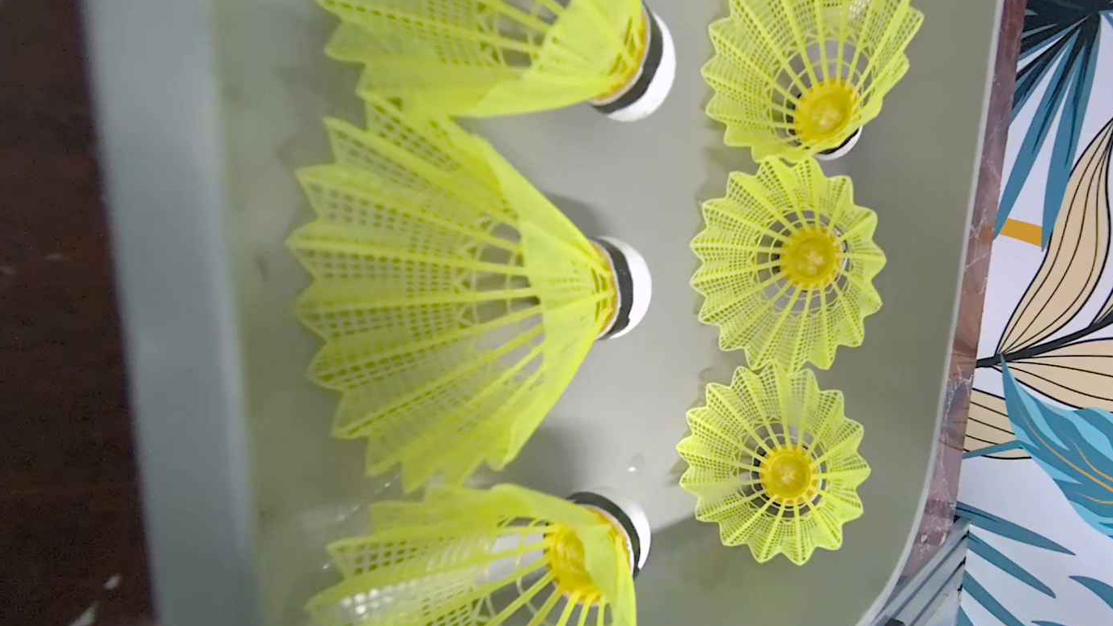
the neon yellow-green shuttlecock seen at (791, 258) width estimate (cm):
6.0
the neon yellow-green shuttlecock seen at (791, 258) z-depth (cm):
20.2
